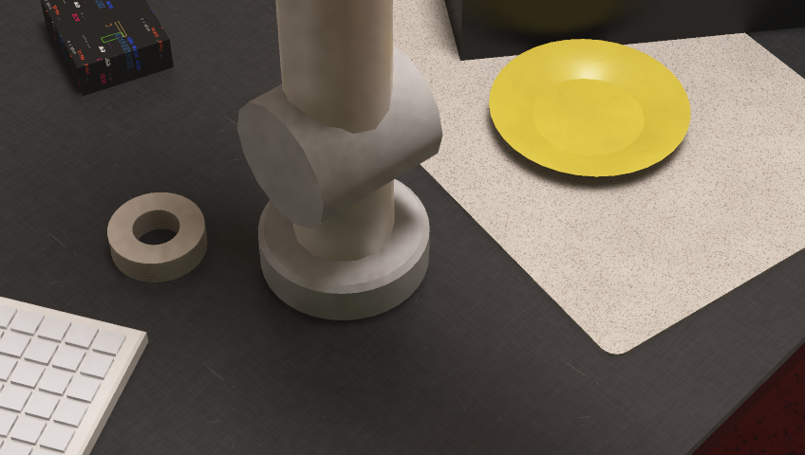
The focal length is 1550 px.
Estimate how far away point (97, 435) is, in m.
0.948
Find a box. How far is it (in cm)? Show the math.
Location: (107, 41)
Endpoints: (58, 49), (156, 18)
Apparent size = √((156 − 58)² + (49 − 18)²) = 103 px
Physical size ≈ 7.7 cm
Depth = focal length × physical size / apparent size = 1550 × 7.7 / 103 = 115.9 cm
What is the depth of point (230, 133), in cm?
113.5
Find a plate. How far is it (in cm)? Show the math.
Location: (589, 107)
Endpoints: (490, 107), (689, 107)
Apparent size = 689 − 490 = 199 px
Physical size ≈ 14.5 cm
Depth = focal length × physical size / apparent size = 1550 × 14.5 / 199 = 112.9 cm
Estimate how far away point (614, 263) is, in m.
1.046
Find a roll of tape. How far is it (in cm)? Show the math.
Location: (161, 255)
Endpoints: (109, 245), (205, 229)
Apparent size = √((205 − 109)² + (245 − 229)²) = 97 px
Physical size ≈ 6.5 cm
Depth = focal length × physical size / apparent size = 1550 × 6.5 / 97 = 103.9 cm
